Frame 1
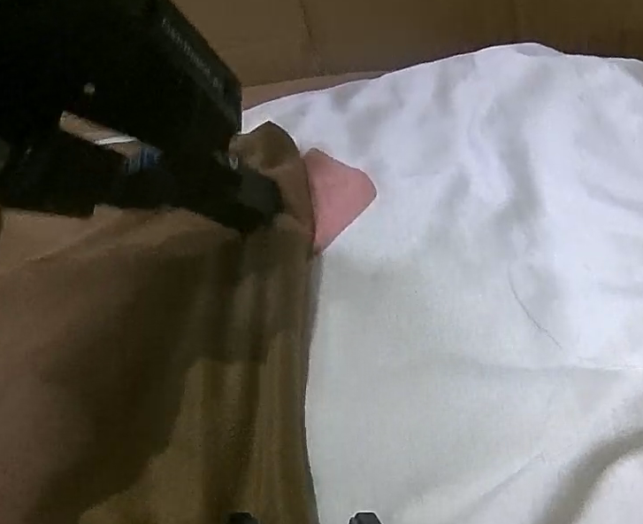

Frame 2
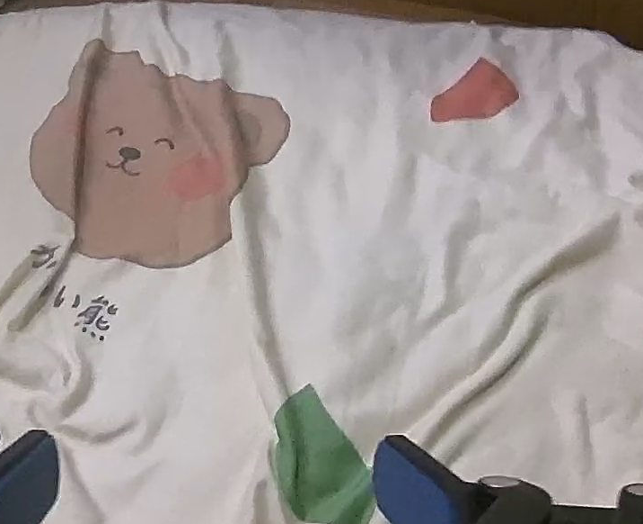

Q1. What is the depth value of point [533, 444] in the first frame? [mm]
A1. About 155mm from the camera.

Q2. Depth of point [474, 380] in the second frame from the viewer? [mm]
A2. It's roughly 313mm from the lens.

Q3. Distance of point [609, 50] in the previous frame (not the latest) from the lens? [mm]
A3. Approximately 316mm.

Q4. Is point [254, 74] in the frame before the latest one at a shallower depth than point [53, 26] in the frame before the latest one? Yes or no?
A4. no

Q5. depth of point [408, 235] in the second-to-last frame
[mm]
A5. Roughly 230mm.

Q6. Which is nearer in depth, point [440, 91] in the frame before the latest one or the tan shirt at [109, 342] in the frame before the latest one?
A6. The tan shirt at [109, 342] in the frame before the latest one is nearer the lens.

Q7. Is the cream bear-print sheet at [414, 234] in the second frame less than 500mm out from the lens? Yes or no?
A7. yes

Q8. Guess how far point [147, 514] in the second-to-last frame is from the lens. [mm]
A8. 163mm from the camera.

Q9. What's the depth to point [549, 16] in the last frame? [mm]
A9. It's about 534mm away.

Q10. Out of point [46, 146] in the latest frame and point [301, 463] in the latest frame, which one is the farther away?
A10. Point [46, 146] in the latest frame is farther.

